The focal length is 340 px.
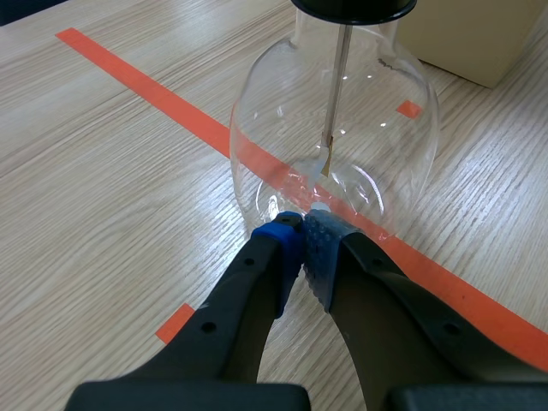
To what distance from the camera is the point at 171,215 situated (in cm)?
19.9

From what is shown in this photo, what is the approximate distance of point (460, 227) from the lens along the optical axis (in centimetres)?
18.6

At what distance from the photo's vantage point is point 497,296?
163 millimetres

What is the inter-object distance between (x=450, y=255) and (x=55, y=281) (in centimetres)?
21.1

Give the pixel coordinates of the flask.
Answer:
(334, 128)

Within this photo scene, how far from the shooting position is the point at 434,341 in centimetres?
6.3

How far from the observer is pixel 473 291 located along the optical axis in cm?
16.5

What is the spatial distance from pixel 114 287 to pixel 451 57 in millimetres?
286

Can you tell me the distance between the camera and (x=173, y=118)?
250mm

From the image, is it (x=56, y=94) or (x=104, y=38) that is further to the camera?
(x=104, y=38)

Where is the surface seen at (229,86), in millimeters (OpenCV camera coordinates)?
(-37, -101, 269)

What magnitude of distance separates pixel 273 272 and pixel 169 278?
0.097m

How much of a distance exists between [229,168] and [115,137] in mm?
92

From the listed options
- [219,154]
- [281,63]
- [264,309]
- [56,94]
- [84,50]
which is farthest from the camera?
[84,50]

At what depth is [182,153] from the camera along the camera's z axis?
22.8 cm

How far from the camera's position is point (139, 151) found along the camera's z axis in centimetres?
23.2

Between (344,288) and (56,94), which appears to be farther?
(56,94)

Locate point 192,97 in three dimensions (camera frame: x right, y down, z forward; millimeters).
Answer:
(-66, -90, 263)
